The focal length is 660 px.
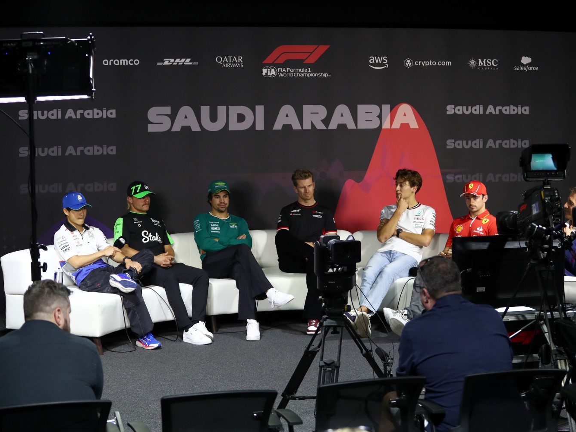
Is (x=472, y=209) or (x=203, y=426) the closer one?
(x=203, y=426)

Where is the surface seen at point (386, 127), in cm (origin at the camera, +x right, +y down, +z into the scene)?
(97, -87, 657)

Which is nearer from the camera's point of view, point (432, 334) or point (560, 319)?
point (432, 334)

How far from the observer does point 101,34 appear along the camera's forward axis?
6192mm

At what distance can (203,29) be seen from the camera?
6324 mm

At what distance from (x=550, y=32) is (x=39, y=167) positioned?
17.2 feet

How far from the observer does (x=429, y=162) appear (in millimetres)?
6621

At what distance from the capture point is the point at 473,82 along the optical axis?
6.71m

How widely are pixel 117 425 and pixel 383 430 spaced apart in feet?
3.19

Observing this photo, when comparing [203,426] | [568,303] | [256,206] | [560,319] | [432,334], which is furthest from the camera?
[256,206]

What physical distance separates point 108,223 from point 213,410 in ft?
15.6

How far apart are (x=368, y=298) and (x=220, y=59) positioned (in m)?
2.75

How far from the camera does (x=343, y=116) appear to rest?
6519 mm

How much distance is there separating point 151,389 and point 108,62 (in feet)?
11.5

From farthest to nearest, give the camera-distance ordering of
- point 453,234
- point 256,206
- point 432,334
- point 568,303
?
point 256,206 → point 453,234 → point 568,303 → point 432,334

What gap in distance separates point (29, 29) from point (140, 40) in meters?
0.99

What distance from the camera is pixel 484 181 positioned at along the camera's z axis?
6718 mm

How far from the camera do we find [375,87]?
6.58 m

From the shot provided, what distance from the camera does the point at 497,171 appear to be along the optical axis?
6730mm

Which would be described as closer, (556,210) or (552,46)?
(556,210)

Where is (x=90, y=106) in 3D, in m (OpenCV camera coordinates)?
(-1.85, -1.02, 6.20)

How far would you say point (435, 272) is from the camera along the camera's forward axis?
2.36 meters

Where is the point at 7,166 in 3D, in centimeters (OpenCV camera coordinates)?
(-257, -46, 609)
